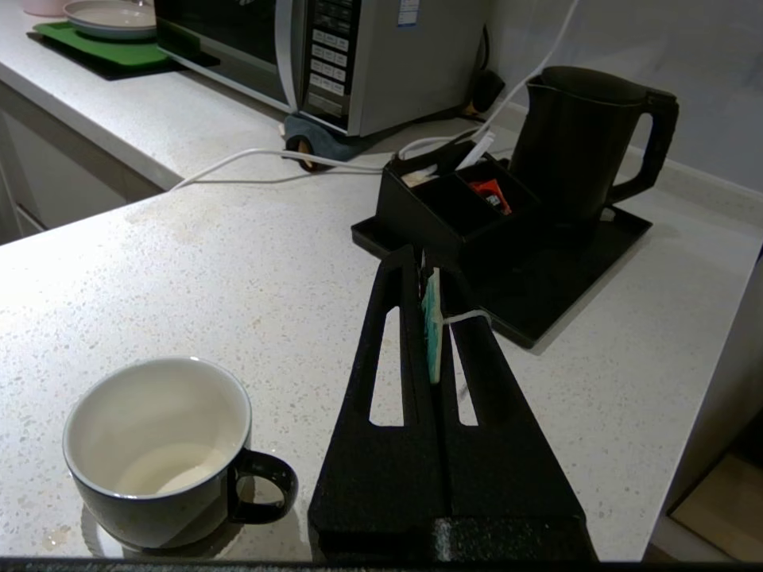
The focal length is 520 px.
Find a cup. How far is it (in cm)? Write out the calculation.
Position in the image: (155, 438)
Edges: (119, 370), (214, 529)
Span in the image = √((214 − 119)² + (529 − 370)²) = 185 px
Real span ≈ 10.3 cm
Distance = focal length × real span ÷ span in the image = 520 × 10.3 ÷ 185 = 29.0 cm
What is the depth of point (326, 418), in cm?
40.7
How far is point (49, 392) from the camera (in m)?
0.388
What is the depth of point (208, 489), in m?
0.257
